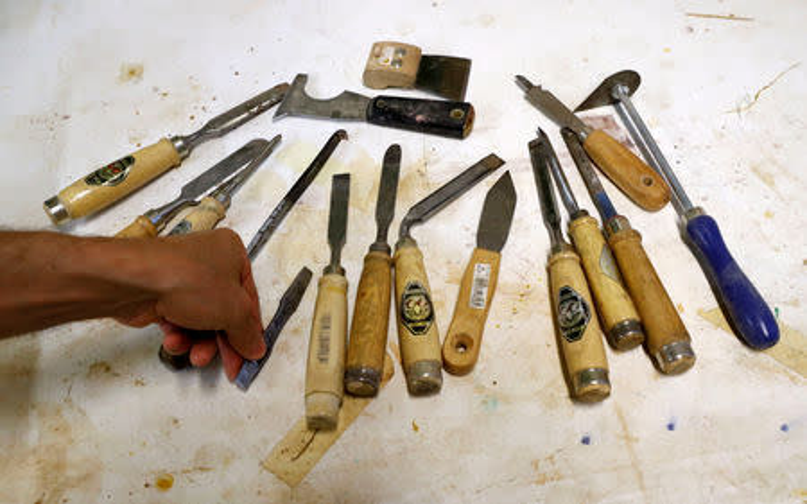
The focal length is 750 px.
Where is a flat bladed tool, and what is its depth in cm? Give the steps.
Location: (569, 295)
Edges: (540, 130), (594, 399)
Apparent span = √((594 - 540)² + (399 - 130)²) = 274 px
Physical span ≈ 23.4 cm
Distance = focal length · physical span / apparent span = 750 · 23.4 / 274 = 64.1 cm
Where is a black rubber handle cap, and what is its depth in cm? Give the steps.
Location: (422, 115)
Edges: (368, 110), (472, 121)
Apparent span = √((472 - 368)² + (121 - 110)²) = 105 px
Physical span ≈ 11.3 cm
Distance = focal length · physical span / apparent span = 750 · 11.3 / 105 = 80.7 cm
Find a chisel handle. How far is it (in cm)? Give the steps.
Location: (416, 321)
Edges: (406, 239), (425, 393)
Apparent span = √((425 - 406)² + (393 - 239)²) = 155 px
Physical span ≈ 13.4 cm
Distance = focal length · physical span / apparent span = 750 · 13.4 / 155 = 64.8 cm
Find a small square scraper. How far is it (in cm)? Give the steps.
Location: (416, 70)
Edges: (368, 61), (467, 79)
Apparent span = √((467 - 368)² + (79 - 61)²) = 101 px
Physical span ≈ 11.4 cm
Distance = focal length · physical span / apparent span = 750 · 11.4 / 101 = 84.7 cm
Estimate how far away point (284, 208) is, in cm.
76.7
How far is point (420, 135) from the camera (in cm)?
82.6
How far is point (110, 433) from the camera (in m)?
0.660
